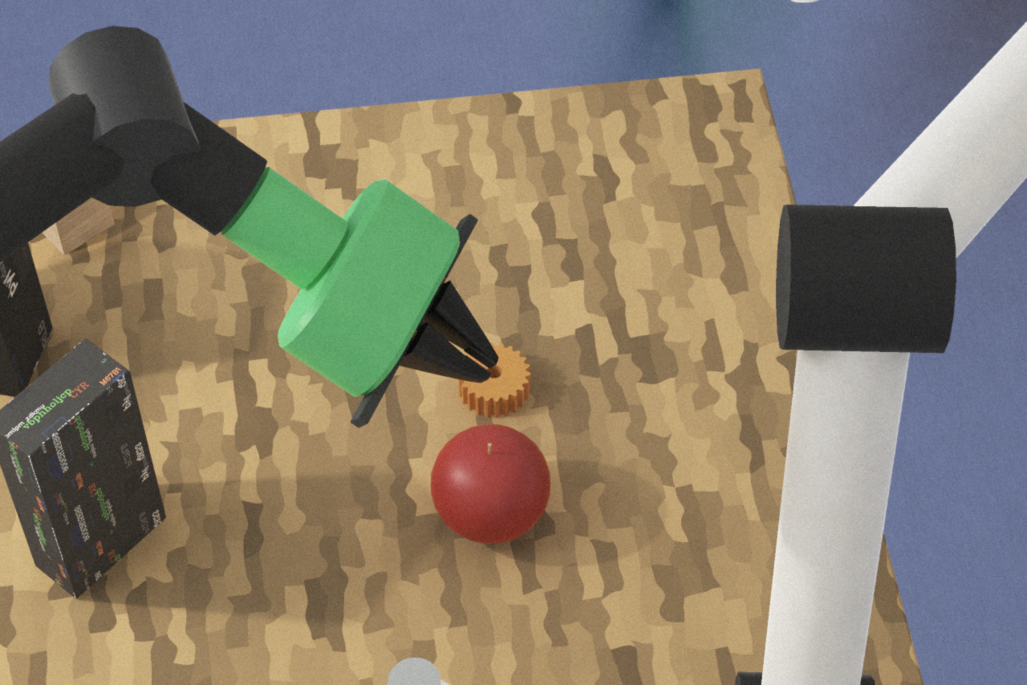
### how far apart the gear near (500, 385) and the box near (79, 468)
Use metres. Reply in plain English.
The distance of the gear near (500, 385) from the box near (79, 468) is about 0.3 m.

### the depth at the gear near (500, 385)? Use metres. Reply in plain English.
The distance from the camera to the gear near (500, 385) comes out to 1.6 m.

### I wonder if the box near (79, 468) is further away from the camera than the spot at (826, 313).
Yes.

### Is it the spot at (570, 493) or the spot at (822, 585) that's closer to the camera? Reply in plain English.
Between the spot at (570, 493) and the spot at (822, 585), the one that comes first in depth is the spot at (822, 585).

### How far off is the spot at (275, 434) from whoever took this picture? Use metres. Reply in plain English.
Measured from the camera, the spot at (275, 434) is 1.6 m away.

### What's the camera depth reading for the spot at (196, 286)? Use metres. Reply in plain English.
The camera depth at the spot at (196, 286) is 1.6 m.

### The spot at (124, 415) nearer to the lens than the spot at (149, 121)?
No.

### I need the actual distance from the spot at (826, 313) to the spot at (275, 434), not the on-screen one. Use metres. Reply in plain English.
Between the spot at (826, 313) and the spot at (275, 434), the distance is 0.6 m.

